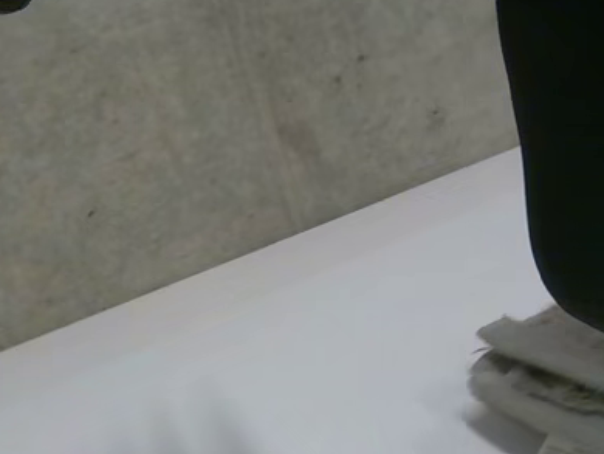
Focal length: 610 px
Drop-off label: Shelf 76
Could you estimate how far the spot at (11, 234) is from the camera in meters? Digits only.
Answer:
0.585
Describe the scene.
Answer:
A plain white surface crosses the view at a slant, with a mottled grey-brown area beyond it. Layered greyish fabric sits at the lower right, partly hidden by a dark shape at the right edge.
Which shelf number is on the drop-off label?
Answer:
The drop-off label says shelf 76.
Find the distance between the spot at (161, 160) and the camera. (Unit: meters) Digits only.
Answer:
0.630
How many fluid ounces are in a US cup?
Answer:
8 US fluid ounces
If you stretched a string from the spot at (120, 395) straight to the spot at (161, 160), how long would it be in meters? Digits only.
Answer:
0.285
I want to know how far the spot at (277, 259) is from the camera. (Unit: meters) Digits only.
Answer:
0.614
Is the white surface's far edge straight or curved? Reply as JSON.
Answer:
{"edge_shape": "straight"}
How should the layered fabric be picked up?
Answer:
Gently, gripping all layers together.
